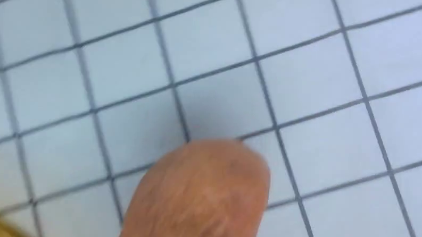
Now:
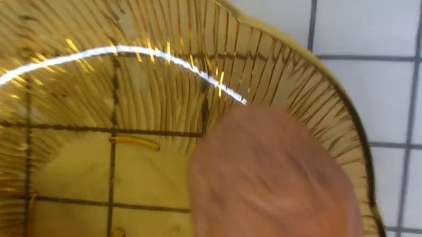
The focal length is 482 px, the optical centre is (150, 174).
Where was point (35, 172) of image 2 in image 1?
out of view
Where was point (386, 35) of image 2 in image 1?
[82, 168]
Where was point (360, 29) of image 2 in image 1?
[61, 169]
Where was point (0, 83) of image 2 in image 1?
out of view
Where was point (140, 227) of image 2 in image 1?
out of view
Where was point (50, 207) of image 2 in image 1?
out of view
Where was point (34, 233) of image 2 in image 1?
out of view
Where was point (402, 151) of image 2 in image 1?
out of view
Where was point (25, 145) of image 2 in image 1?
out of view
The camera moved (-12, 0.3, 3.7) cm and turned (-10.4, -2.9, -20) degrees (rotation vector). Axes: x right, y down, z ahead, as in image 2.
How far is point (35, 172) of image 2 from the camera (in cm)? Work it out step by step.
Match in image 1: out of view, so can't triangulate
Depth by eye ≈ 26.0 cm
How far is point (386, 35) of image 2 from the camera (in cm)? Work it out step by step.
Match in image 1: (82, 168)
Lens distortion: small
Corrected for the turn = (82, 168) rotated by (10.4, 2.9, 20) degrees = (127, 62)
Parallax in x = 127 − 386 = -259 px
Pixels from centre = 127 − 150 = -23 px
Depth = (focal length × move right − pixels from centre × move ahead) / parallax = (482 × (-12) − (-23) × 3.7) / (-259) = (-5784 − (-85.1)) / (-259) = -5698.9 / (-259) = 22.0 cm
